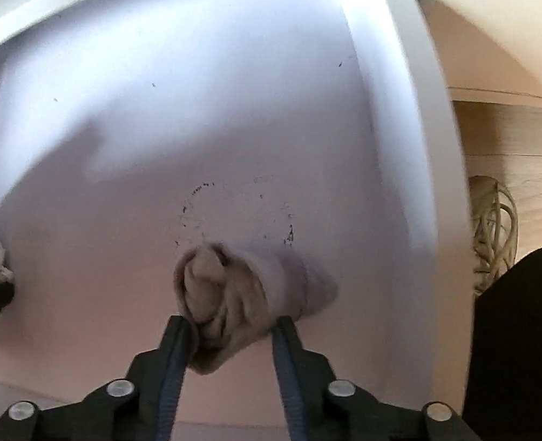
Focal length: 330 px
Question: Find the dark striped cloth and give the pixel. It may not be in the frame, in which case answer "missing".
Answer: missing

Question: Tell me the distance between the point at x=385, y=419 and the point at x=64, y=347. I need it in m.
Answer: Straight line: 0.229 m.

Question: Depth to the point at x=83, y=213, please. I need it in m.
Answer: About 0.202 m.

